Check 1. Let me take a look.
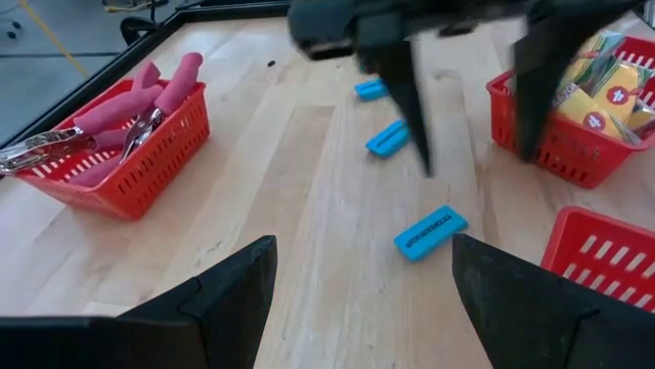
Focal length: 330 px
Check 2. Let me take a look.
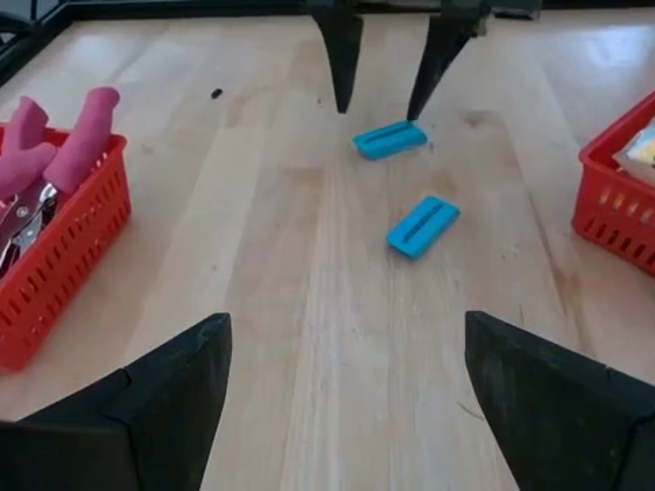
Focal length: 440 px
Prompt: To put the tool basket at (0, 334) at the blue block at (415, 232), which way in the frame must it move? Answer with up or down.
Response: up

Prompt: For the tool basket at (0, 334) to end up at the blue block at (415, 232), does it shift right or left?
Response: right

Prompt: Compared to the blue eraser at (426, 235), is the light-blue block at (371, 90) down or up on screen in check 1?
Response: up

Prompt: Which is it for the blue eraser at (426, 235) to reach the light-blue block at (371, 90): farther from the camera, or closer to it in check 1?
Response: farther

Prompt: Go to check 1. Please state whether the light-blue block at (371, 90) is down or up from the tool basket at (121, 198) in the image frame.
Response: up

